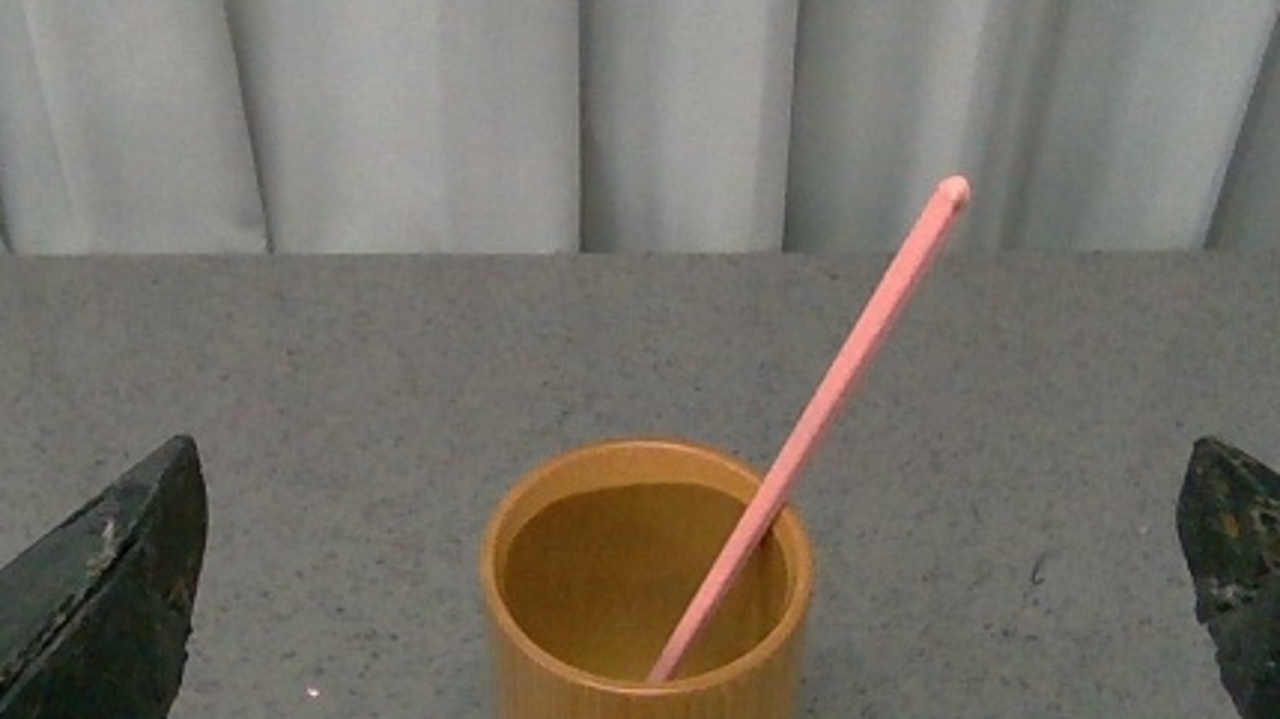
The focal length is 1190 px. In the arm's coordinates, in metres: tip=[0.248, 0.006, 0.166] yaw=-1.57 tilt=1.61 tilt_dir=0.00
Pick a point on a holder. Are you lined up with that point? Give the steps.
Holder: pixel (645, 696)
Where the gripper would land if lowered straight down: below the image
Gap right in the image ≈ 0.004 m
Gap up in the image ≈ 0.103 m
Image right, in the arm's axes = (cos(yaw), sin(yaw)) = (cos(-1.57), sin(-1.57)) = (0.001, -1.000)
Image up, in the arm's axes = (-sin(yaw), cos(yaw)) = (1.000, 0.001)
Move = gap right × image right + gap up × image up = 0.004 × (0.001, -1.000) + 0.103 × (1.000, 0.001) = (0.103, -0.004) m
Target = tip + move = (0.248, 0.006) + (0.103, -0.004) = (0.351, 0.002) m
Distance to move = √(0.103² + (-0.004)²) = 0.103 m
Lined up (within 0.02 m)? 0.103 ≥ 0.02, so no
